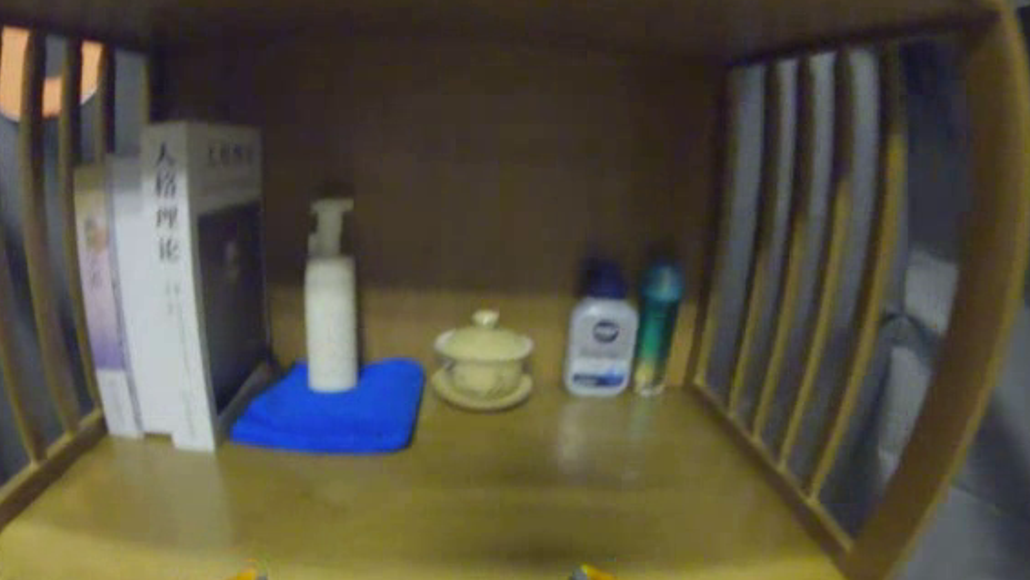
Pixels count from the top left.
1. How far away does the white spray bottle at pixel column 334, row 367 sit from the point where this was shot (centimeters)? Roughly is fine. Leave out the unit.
52
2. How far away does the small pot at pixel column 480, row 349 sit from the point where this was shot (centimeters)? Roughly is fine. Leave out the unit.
49
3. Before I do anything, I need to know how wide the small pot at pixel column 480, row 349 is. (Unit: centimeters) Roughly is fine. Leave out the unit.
8
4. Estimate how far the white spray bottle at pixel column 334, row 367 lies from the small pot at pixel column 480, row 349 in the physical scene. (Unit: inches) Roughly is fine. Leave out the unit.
5
